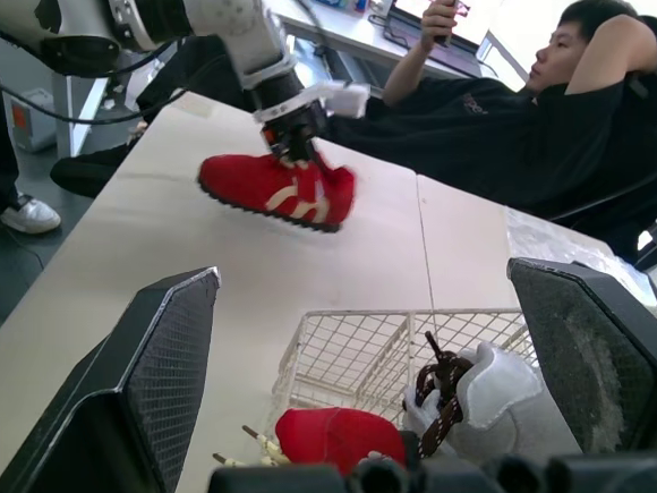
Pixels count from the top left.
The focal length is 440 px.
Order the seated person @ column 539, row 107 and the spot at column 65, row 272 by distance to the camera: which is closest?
spot at column 65, row 272
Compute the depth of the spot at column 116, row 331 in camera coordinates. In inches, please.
2.7
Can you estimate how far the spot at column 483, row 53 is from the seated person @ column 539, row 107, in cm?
65.0
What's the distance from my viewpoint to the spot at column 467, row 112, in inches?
37.7
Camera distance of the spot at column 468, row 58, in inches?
53.7
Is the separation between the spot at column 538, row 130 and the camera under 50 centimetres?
no
